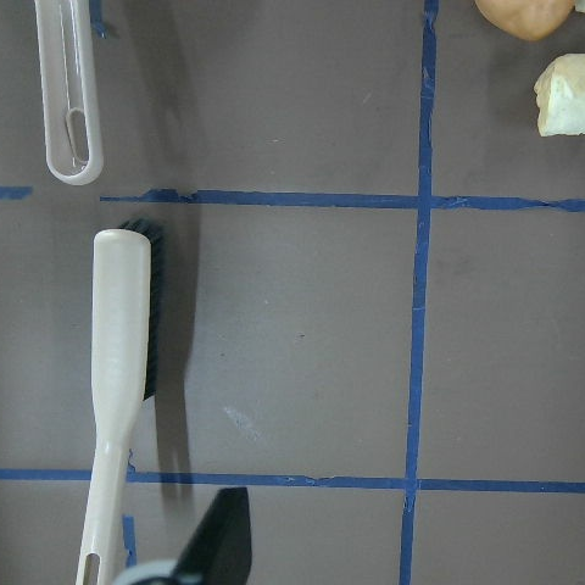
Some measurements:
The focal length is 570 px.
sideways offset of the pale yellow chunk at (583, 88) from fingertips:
Right by 126 mm
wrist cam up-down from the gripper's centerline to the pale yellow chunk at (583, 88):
Up by 169 mm
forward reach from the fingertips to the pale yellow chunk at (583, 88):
237 mm
